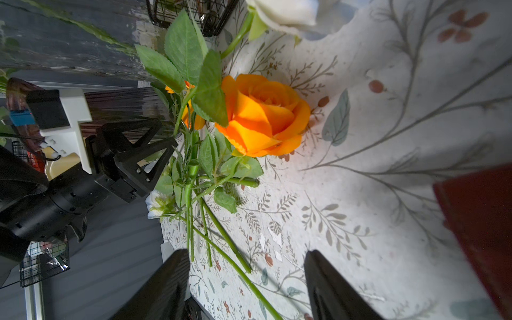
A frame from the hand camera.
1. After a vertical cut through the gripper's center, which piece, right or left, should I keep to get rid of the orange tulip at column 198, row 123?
Right
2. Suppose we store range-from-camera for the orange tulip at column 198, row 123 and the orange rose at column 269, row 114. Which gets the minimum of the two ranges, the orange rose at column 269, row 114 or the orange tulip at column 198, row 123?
The orange rose
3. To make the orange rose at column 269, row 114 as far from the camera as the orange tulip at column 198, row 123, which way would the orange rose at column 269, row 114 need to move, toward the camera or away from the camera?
Away from the camera
